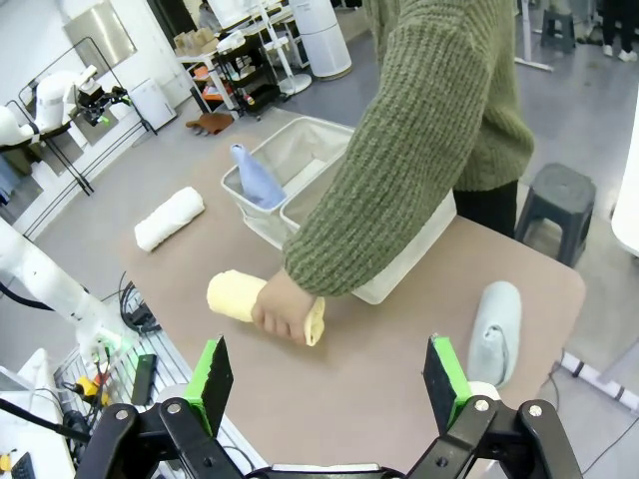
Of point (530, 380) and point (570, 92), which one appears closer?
point (530, 380)

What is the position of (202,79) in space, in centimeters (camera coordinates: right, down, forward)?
(-116.1, -165.6, 317.4)

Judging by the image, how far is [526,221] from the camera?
135.8 cm

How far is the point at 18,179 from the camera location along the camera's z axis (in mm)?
2991

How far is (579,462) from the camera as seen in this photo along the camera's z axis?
95.4cm

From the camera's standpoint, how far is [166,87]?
3.901m

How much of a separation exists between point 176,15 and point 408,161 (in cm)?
448.6

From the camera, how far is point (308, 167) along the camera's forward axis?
0.963m

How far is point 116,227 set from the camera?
9.269 ft

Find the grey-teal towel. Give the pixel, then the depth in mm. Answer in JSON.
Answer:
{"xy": [493, 328], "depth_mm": 364}

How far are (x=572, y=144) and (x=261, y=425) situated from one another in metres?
2.360

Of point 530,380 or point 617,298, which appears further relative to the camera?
point 617,298

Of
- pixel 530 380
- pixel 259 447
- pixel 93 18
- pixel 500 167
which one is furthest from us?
pixel 93 18

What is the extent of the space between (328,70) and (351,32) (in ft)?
4.108

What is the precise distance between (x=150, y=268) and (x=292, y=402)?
0.582 meters

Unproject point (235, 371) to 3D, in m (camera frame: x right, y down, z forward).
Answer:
(-0.163, 0.237, 0.654)

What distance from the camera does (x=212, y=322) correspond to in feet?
2.449

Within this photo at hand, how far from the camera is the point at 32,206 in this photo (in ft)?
10.584
